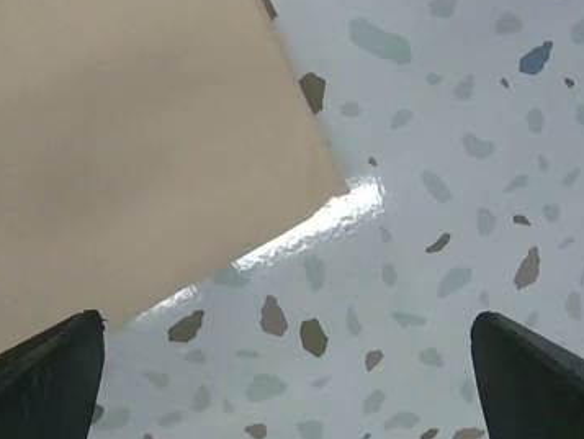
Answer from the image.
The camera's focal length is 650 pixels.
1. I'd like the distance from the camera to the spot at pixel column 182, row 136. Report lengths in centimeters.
~26.9 cm
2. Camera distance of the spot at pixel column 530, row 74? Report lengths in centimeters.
~30.3 cm
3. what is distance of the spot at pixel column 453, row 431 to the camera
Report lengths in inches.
~13.3 in
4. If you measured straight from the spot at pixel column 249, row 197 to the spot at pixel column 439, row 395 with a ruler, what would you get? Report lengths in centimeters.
~14.7 cm
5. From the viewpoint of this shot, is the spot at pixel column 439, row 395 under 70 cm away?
Yes
